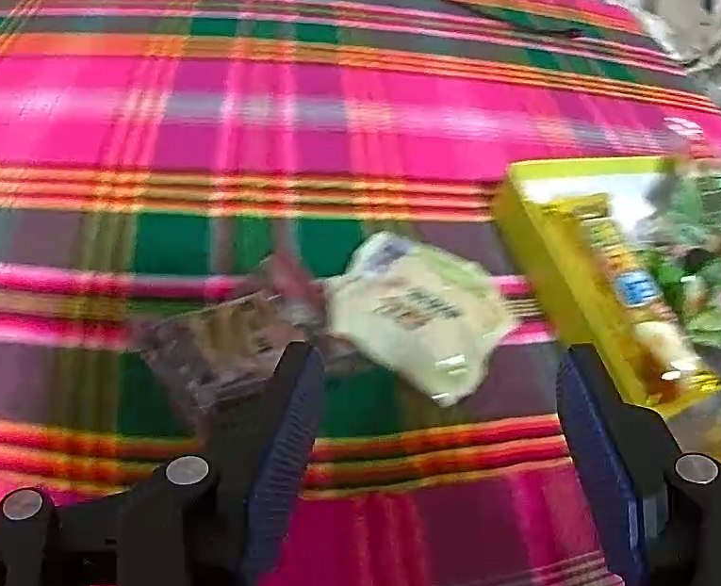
In this picture, how far from the camera is the spot at pixel column 593, row 229? (Unit: cm)
Estimated at 27.1 cm.
Let me know the depth of the spot at pixel column 464, row 186. (Unit: cm)
31.2 cm from the camera.
How far back from the lens is the spot at pixel column 9, row 388? (Unit: cm)
The spot at pixel column 9, row 388 sits about 20.0 cm away.
Tell me the distance between the spot at pixel column 646, row 436 and the spot at pixel column 11, row 164. (Unit: cm)
It's about 31.2 cm.
What distance is the spot at pixel column 89, row 137 from the camera at? (Unit: cm)
29.0 cm.
